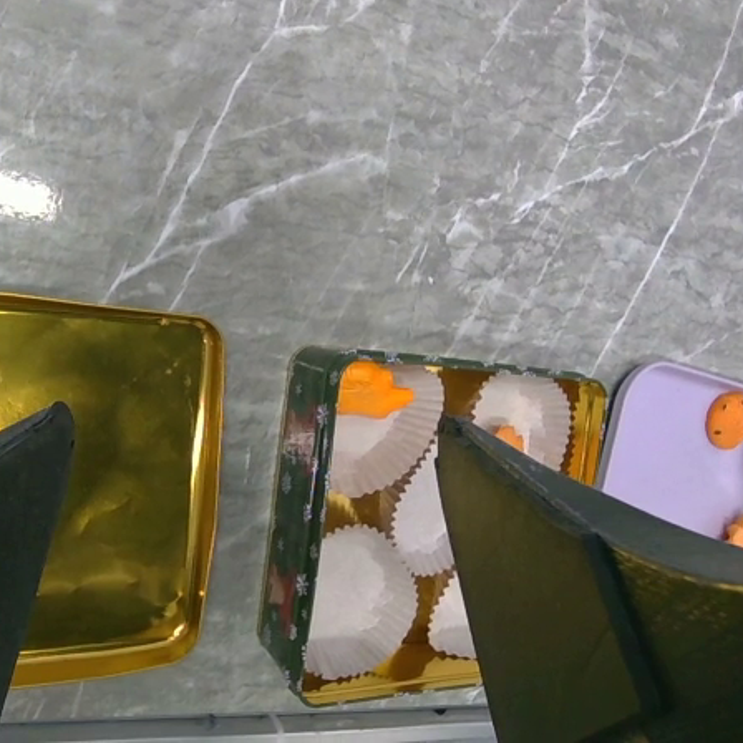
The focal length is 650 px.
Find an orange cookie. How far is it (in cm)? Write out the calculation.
Location: (728, 427)
Opposite edges: (730, 392), (730, 448)
Size in the image = 448 - 392 = 56 px
Actual size: about 4.1 cm
Depth = focal length * actual size / size in the image = 650 * 4.1 / 56 = 47.6 cm
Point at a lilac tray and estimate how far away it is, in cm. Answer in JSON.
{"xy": [662, 465], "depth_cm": 45.0}
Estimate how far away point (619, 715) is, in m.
0.07
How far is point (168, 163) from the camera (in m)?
0.31
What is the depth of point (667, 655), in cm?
6.1
